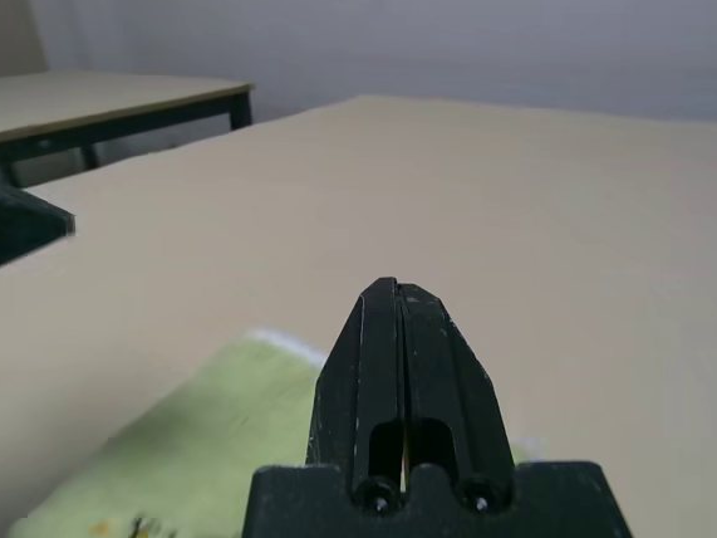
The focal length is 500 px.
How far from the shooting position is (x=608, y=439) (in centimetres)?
24.0

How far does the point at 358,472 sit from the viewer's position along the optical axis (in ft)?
0.232

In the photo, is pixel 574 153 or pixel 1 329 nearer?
pixel 1 329

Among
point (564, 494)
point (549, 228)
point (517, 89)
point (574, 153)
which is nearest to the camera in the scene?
point (564, 494)

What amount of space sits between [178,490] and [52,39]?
3.034 metres

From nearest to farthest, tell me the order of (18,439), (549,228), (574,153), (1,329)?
(18,439) < (1,329) < (549,228) < (574,153)

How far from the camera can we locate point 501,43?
1329 millimetres

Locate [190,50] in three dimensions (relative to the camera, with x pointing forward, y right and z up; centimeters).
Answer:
(207.9, -71.7, 93.1)

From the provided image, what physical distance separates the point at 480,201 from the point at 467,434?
1.563ft

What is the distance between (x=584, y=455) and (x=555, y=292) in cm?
15.2

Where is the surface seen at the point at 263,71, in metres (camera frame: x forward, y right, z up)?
(1.882, -0.363, 0.758)

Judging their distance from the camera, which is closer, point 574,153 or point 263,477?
point 263,477

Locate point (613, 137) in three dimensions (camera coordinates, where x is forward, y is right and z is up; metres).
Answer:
(0.769, 0.395, 0.203)

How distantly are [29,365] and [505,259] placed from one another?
13.66 inches

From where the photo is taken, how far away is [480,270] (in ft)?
1.284

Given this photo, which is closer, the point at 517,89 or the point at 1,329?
the point at 1,329

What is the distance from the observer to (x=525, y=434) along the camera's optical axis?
0.244 metres

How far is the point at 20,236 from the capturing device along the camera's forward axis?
0.141 metres

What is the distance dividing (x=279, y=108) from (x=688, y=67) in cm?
131.7

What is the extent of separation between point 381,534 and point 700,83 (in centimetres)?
138.0

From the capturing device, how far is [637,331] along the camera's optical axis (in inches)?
12.54

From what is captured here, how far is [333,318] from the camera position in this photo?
13.19 inches

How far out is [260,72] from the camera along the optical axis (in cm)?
188.9
